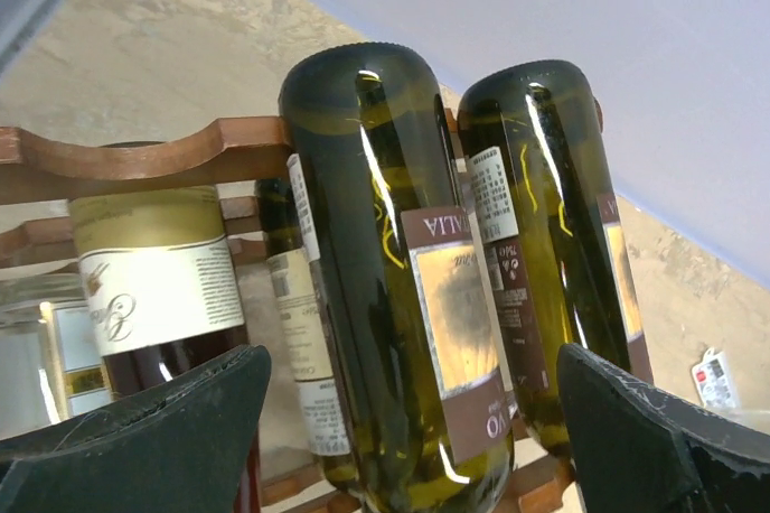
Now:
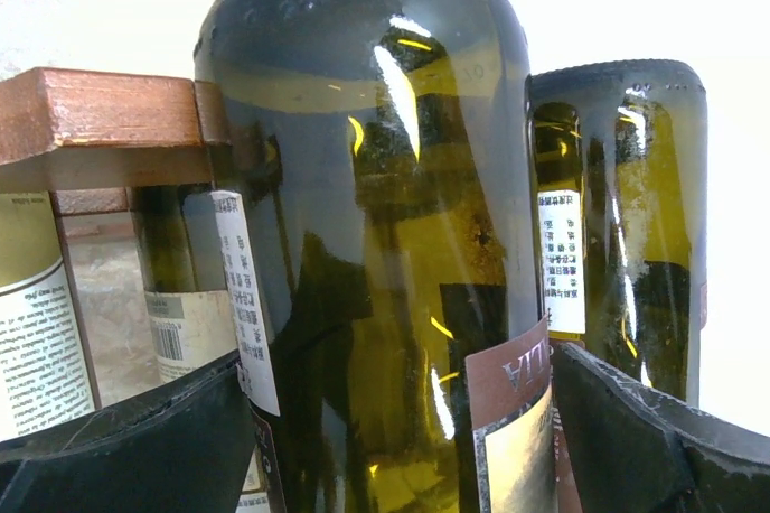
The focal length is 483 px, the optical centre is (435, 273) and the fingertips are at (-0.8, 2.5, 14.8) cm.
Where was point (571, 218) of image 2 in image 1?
[498, 163]
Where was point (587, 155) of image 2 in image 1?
[505, 125]
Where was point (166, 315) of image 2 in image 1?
[279, 268]
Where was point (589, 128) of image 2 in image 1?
[505, 110]
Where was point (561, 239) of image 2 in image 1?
[495, 177]
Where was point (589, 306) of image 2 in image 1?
[518, 216]
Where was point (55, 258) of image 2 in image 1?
[221, 232]
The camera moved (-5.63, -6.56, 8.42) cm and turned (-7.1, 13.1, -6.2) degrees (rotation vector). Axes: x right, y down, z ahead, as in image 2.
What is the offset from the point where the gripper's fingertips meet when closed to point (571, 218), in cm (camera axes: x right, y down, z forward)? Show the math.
Match in image 1: (498, 163)
Lens distortion: small
Without the rotation = (498, 163) rotated by (7.1, -13.1, 6.2) degrees = (403, 100)
Disparity in x = 403 - 571 = -168 px
Pixels from centre = 403 - 435 = -32 px
Depth = (focal length * move right - pixels from centre * move ahead) / disparity = (483 * (-5.63) - (-32) * 8.42) / (-168) = (-2719.29 - (-269.44)) / (-168) = -2449.85 / (-168) = 14.6 cm
Right of the camera = (x - centre x) * depth / focal length = (571 - 435) * 14.6 / 483 = 4.1 cm
Down from the camera = (y - centre y) * depth / focal length = (218 - 273) * 14.6 / 483 = -1.7 cm
Offset = (right, down, depth) - fingertips = (4.1, -1.7, 14.6) - (-0.8, 2.5, 14.8) = (4.9, -4.2, -0.2) cm
Is that point where the fingertips would close? no
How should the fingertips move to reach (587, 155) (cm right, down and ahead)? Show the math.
Match in image 1: (505, 125)
Lens distortion: small
Without the rotation = (505, 125) rotated by (7.1, -13.1, 6.2) degrees = (414, 61)
Disparity in x = 414 - 587 = -173 px
Pixels from centre = 414 - 435 = -21 px
Depth = (focal length * move right - pixels from centre * move ahead) / disparity = (483 * (-5.63) - (-21) * 8.42) / (-173) = (-2719.29 - (-176.82)) / (-173) = -2542.47 / (-173) = 14.7 cm
Right of the camera = (x - centre x) * depth / focal length = (587 - 435) * 14.7 / 483 = 4.6 cm
Down from the camera = (y - centre y) * depth / focal length = (155 - 273) * 14.7 / 483 = -3.6 cm
Offset = (right, down, depth) - fingertips = (4.6, -3.6, 14.7) - (-0.8, 2.5, 14.8) = (5.4, -6.1, -0.1) cm
Is that point where the fingertips would close? no
